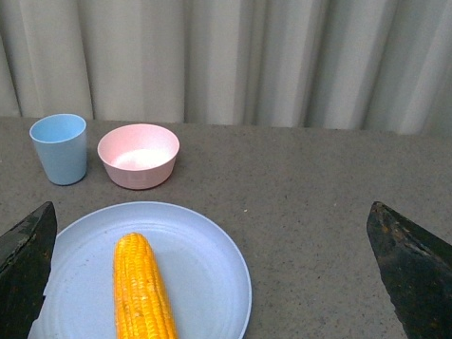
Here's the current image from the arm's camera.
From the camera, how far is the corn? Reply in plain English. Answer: The corn sits about 321 mm away.
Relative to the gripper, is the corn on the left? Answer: Yep.
